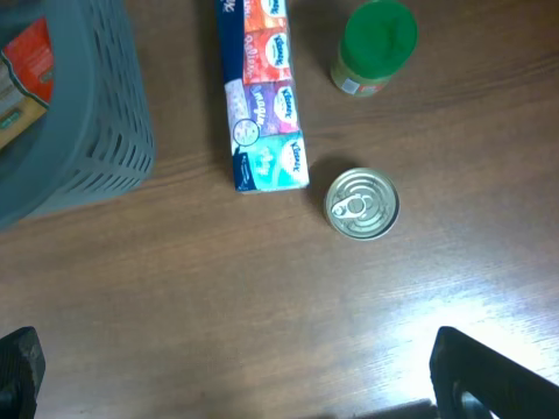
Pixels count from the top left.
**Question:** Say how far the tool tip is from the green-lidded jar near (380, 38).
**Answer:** About 34.1 cm.

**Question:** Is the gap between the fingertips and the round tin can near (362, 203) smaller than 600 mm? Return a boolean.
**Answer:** True

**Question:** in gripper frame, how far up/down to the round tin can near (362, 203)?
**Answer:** 8.8 cm down.

